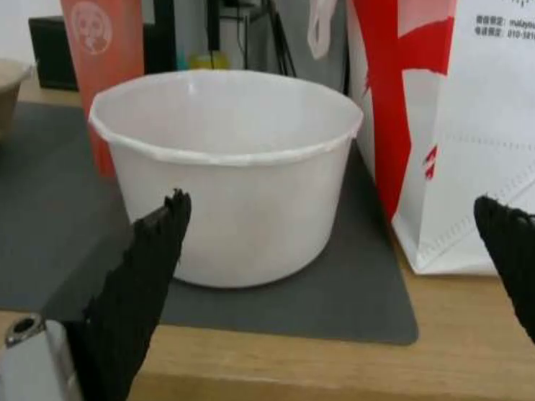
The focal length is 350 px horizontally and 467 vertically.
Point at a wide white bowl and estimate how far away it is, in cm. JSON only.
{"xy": [227, 170], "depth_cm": 22.0}
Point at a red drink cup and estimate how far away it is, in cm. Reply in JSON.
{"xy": [101, 40], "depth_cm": 34.6}
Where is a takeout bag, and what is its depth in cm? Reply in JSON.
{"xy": [507, 91], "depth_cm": 26.0}
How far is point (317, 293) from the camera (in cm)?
27.7
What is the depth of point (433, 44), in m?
0.26
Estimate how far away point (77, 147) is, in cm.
45.0
